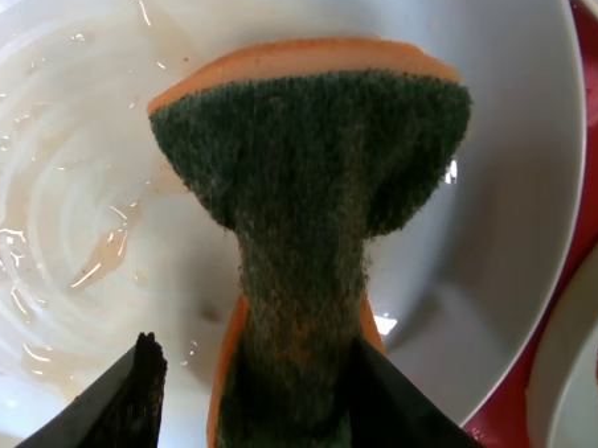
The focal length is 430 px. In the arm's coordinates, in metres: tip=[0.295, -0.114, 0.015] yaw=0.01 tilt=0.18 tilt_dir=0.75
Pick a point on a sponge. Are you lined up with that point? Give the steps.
Sponge: at (308, 130)
Going straight down, the gripper lands at: (251, 363)
Offset right in the picture ≈ 0.007 m
Offset up in the picture ≈ 0.053 m
Picture right, in the arm's axes = (cos(yaw), sin(yaw)) = (cos(0.01), sin(0.01)) = (1.000, 0.010)
Picture up, in the arm's axes = (-sin(yaw), cos(yaw)) = (-0.010, 1.000)
Move = offset right × picture right + offset up × picture up = 0.007 × (1.000, 0.010) + 0.053 × (-0.010, 1.000) = (0.006, 0.053) m
Goal = tip + move = (0.295, -0.114) + (0.006, 0.053) = (0.301, -0.061) m
Length of the move = √(0.006² + 0.053²) = 0.053 m
Lined up (within 0.02 m)? 0.053 ≥ 0.02, so no
